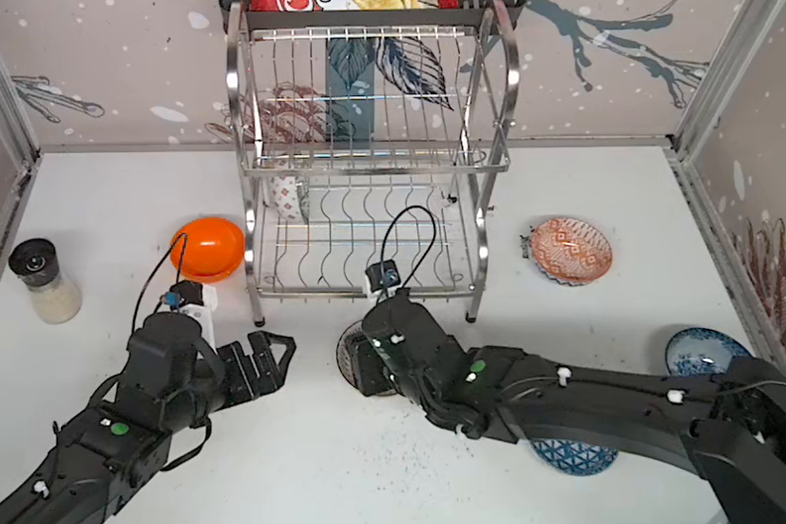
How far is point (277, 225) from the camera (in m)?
1.092
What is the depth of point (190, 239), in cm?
104.9
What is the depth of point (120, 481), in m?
0.582
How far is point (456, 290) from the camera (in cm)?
98.9
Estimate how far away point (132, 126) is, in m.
1.268
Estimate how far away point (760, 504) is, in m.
0.447
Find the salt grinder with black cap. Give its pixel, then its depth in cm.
(36, 265), 94.2 cm
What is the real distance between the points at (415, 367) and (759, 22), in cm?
83.1
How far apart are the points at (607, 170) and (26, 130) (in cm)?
104.4
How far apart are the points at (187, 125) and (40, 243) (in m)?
0.393
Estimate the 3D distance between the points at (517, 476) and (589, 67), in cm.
69.4
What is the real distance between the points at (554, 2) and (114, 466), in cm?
92.0
